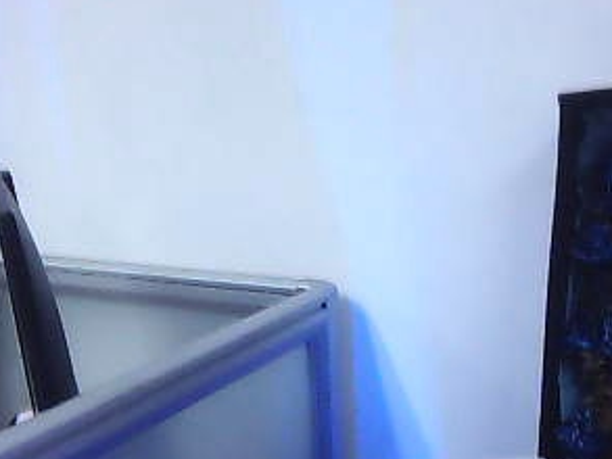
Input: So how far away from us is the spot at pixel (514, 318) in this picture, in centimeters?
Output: about 102.2 cm
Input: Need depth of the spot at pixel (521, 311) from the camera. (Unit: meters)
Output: about 1.016 m
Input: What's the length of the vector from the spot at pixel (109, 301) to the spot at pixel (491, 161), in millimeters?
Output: about 550 mm
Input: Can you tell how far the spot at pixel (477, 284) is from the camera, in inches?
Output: about 40.8 in
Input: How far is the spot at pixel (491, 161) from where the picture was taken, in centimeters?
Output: about 100.4 cm
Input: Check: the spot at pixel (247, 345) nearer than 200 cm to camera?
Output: yep
